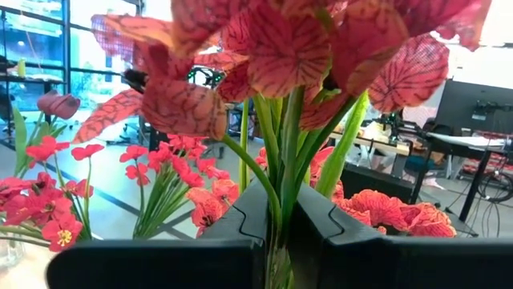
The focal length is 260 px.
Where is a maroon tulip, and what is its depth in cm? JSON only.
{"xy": [56, 104], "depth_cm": 45.9}
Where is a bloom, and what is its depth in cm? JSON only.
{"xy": [61, 229], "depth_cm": 22.8}
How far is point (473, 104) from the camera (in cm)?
241.6
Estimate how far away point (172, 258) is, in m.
0.033
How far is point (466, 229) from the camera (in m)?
2.586
